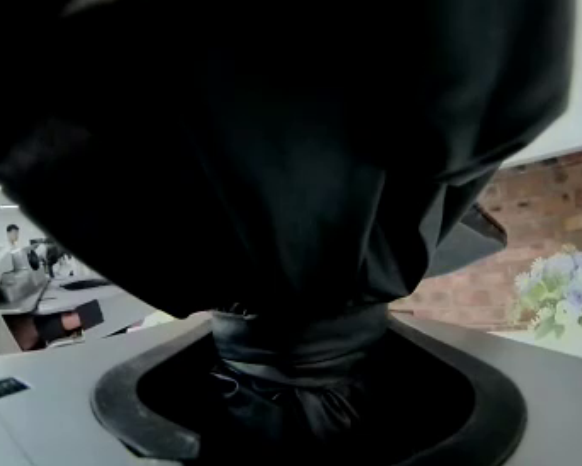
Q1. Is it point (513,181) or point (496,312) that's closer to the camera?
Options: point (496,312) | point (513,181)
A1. point (513,181)

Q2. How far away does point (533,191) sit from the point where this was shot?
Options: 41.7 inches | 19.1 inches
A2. 19.1 inches

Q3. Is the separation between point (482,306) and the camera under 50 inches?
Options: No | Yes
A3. Yes

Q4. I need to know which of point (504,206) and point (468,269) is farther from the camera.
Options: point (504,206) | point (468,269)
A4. point (468,269)

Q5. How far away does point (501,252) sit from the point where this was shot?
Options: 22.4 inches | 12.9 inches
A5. 22.4 inches

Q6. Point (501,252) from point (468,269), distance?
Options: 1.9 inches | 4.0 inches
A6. 4.0 inches

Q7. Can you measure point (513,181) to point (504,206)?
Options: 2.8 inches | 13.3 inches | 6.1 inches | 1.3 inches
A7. 2.8 inches

